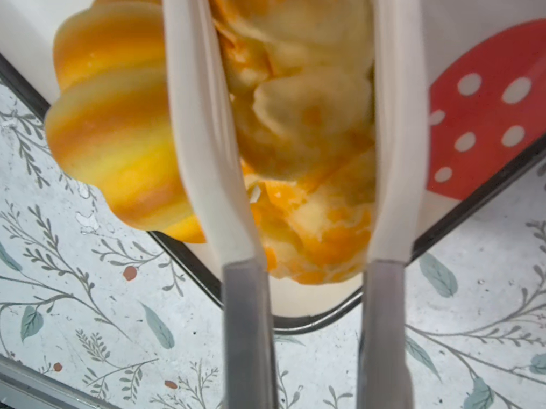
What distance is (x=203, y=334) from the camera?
0.203m

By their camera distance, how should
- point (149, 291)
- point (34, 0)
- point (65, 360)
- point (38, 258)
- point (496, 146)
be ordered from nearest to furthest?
1. point (496, 146)
2. point (34, 0)
3. point (149, 291)
4. point (38, 258)
5. point (65, 360)

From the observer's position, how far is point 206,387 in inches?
8.46

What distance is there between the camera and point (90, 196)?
204mm

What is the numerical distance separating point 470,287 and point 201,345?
14.5cm

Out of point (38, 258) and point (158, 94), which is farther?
point (38, 258)

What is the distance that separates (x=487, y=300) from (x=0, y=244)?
0.894 ft

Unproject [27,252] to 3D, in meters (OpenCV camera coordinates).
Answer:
(-0.143, 0.027, 0.235)

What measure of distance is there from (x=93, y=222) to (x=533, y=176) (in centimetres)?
21.1

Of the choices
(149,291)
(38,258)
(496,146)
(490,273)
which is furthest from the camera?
(38,258)

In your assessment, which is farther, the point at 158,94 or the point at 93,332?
the point at 93,332

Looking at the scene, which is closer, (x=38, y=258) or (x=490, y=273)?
(x=490, y=273)

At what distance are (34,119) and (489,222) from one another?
0.221m

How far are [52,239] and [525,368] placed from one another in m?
0.252

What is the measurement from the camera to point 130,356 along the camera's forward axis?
0.230m

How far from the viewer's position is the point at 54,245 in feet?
0.737

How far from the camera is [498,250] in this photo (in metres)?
0.134

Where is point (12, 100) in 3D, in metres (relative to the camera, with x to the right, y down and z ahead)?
(-0.130, -0.049, 0.204)

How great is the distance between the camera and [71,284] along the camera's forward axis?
22.9 centimetres

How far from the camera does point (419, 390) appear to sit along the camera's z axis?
0.164m

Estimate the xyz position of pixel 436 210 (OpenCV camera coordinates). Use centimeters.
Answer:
(6.1, 0.2, 12.8)

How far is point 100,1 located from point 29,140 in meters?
0.103

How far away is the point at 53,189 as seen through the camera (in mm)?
212
